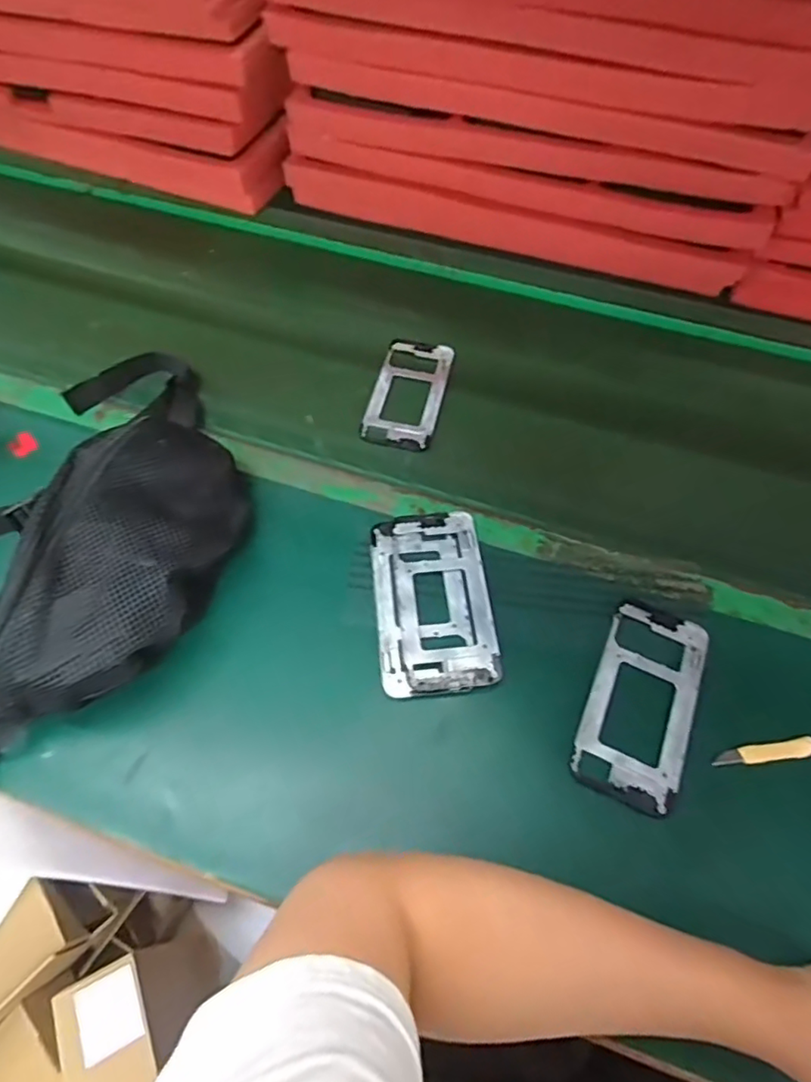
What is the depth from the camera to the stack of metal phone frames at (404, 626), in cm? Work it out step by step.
Edge pixels: (423, 515), (443, 694)
True size across the view ≈ 15.1 cm
Size in the image = √((443 − 423)² + (694 − 515)²) = 180 px
Focal length ≈ 560 px
Depth = focal length × true size ÷ size in the image = 560 × 15.1 ÷ 180 = 47.0 cm
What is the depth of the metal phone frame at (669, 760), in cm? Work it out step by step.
Edge pixels: (673, 615), (616, 798)
True size across the view ≈ 14.9 cm
Size in the image = √((673 − 616)² + (798 − 615)²) = 192 px
Depth = focal length × true size ÷ size in the image = 560 × 14.9 ÷ 192 = 43.5 cm
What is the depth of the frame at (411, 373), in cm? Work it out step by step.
Edge pixels: (421, 343), (393, 446)
True size across the view ≈ 11.8 cm
Size in the image = √((421 − 393)² + (446 − 343)²) = 107 px
Depth = focal length × true size ÷ size in the image = 560 × 11.8 ÷ 107 = 61.8 cm
